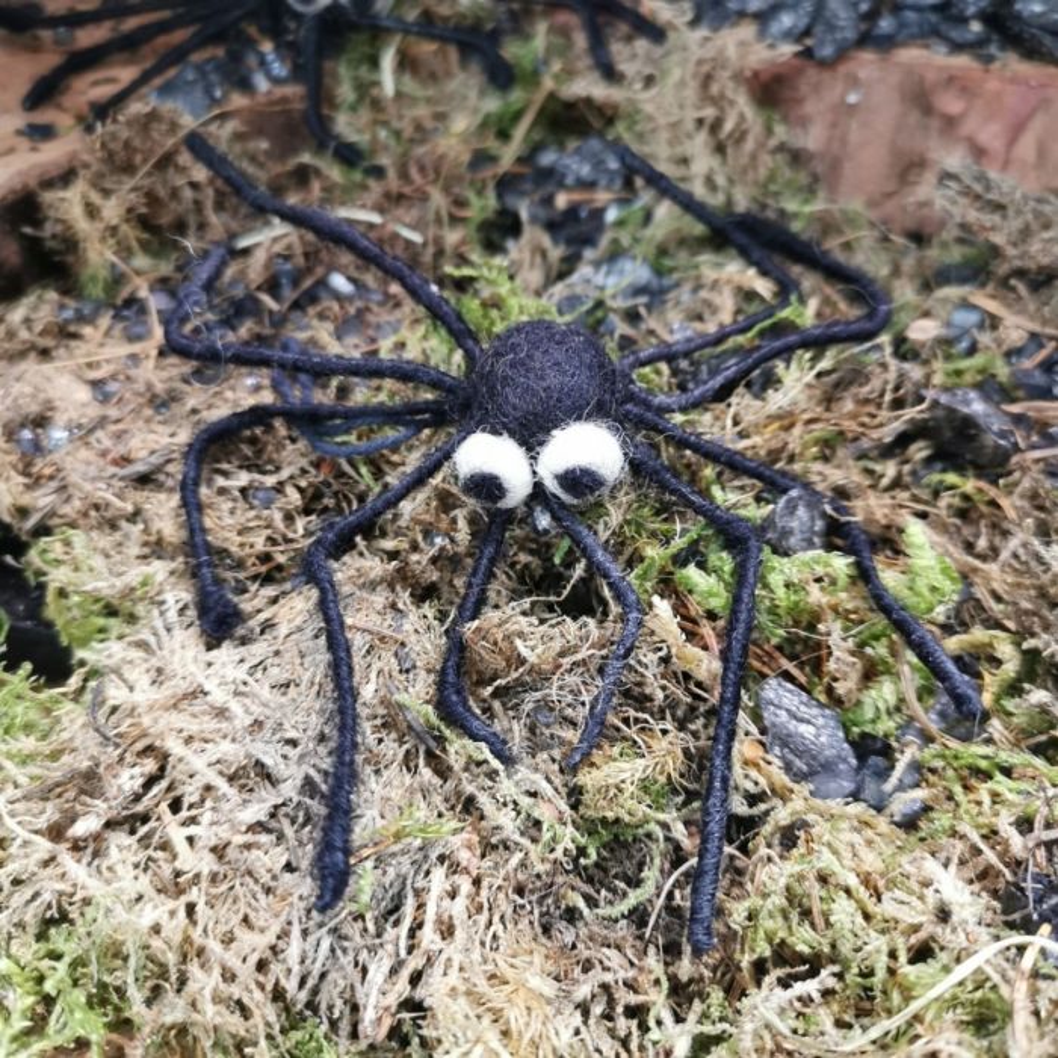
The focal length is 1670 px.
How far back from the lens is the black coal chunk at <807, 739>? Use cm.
28.8
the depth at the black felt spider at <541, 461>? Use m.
0.295
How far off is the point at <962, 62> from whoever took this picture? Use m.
0.352
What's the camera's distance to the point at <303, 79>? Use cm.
36.8
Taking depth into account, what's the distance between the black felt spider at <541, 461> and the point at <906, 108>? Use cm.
12.4
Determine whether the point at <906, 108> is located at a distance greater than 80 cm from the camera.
No.
